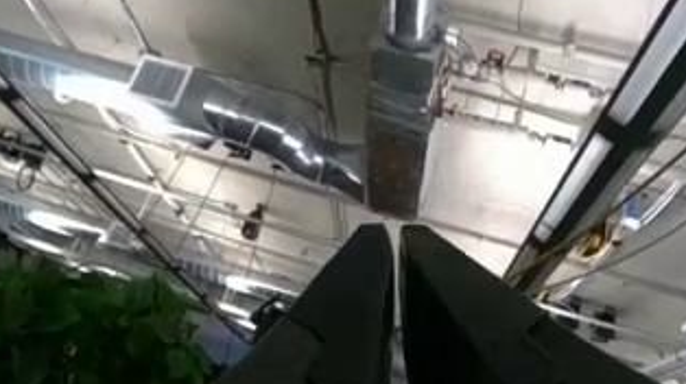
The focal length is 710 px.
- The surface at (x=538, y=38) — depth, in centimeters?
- Looks like 271.5 cm.
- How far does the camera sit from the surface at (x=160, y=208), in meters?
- Maybe 5.494 m.
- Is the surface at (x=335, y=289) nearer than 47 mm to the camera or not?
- nope
